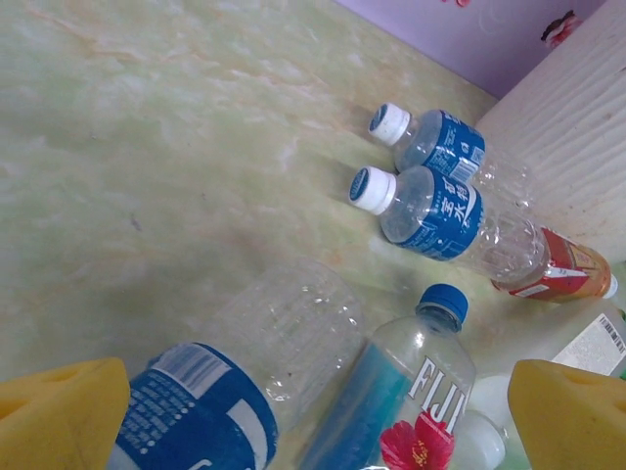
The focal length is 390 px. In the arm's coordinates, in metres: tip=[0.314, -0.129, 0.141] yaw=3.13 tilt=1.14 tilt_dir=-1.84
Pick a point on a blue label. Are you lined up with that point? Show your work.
Blue label: at (448, 229)
Where the gripper would land if it went straight down: (235, 393)
Error right in the image ≈ 0.141 m
Error up in the image ≈ 0.121 m
Image right, in the arm's axes = (cos(yaw), sin(yaw)) = (cos(3.13), sin(3.13)) = (-1.000, 0.012)
Image up, in the arm's axes = (-sin(yaw), cos(yaw)) = (-0.012, -1.000)
Move = error right × image right + error up × image up = 0.141 × (-1.000, 0.012) + 0.121 × (-0.012, -1.000) = (-0.142, -0.119) m
New position = tip + move = (0.314, -0.129) + (-0.142, -0.119) = (0.172, -0.248) m
Length of the move = √((-0.142)² + (-0.119)²) = 0.185 m
Lined up (within 0.02 m)? 0.185 ≥ 0.02, so no
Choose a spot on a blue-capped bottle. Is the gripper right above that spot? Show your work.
Blue-capped bottle: at (396, 413)
Where the gripper would land if it went straight down: (235, 393)
Error right in the image ≈ 0.084 m
Error up in the image ≈ 0.000 m
Image right, in the arm's axes = (cos(yaw), sin(yaw)) = (cos(3.13), sin(3.13)) = (-1.000, 0.012)
Image up, in the arm's axes = (-sin(yaw), cos(yaw)) = (-0.012, -1.000)
Move = error right × image right + error up × image up = 0.084 × (-1.000, 0.012) + 0.000 × (-0.012, -1.000) = (-0.084, 0.001) m
New position = tip + move = (0.314, -0.129) + (-0.084, 0.001) = (0.230, -0.128) m
Length of the move = √((-0.084)² + 0.001²) = 0.084 m
Lined up (within 0.02 m)? 0.084 ≥ 0.02, so no
